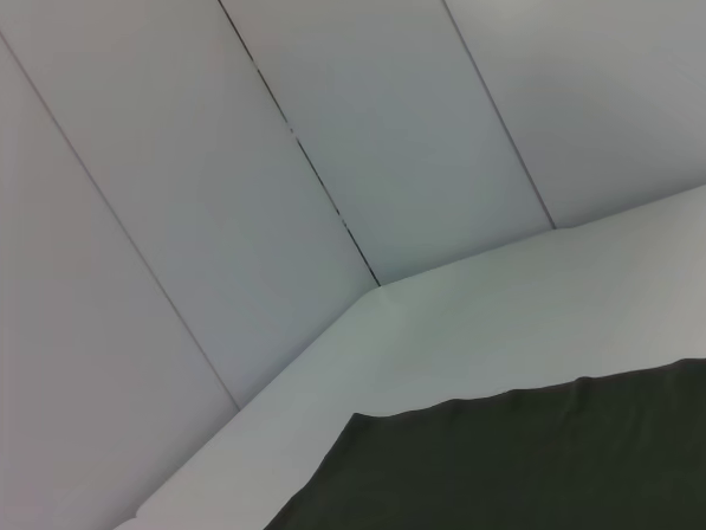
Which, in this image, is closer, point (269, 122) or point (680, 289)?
point (680, 289)

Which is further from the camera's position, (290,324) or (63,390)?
(290,324)

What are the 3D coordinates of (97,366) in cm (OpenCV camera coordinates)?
(-33.6, 13.3, 95.5)

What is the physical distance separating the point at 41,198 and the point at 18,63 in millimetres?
189

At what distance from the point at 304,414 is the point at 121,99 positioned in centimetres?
53.8

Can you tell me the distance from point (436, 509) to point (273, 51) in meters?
0.871

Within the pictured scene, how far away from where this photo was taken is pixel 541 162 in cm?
101.1

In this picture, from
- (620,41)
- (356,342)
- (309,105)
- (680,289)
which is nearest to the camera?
(680,289)

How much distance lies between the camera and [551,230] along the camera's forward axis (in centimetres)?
105.2

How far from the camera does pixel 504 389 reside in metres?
0.678

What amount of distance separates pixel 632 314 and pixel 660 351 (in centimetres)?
9.3

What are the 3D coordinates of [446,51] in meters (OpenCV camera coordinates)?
(0.132, -0.302, 1.015)

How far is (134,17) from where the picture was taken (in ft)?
3.646

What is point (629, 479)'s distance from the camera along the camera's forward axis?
467mm

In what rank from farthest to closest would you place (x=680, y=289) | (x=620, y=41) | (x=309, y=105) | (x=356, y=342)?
1. (x=309, y=105)
2. (x=356, y=342)
3. (x=620, y=41)
4. (x=680, y=289)

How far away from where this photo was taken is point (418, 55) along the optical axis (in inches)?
41.09

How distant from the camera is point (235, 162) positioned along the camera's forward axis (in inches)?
46.42

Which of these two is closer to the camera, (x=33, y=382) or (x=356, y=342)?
(x=33, y=382)

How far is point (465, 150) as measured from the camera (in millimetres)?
1075

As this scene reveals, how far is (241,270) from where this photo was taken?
1146mm

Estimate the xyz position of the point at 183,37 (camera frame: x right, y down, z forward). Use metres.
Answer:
(-0.272, -0.367, 1.165)

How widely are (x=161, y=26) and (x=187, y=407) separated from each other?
593 mm

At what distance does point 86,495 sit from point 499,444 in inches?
22.59
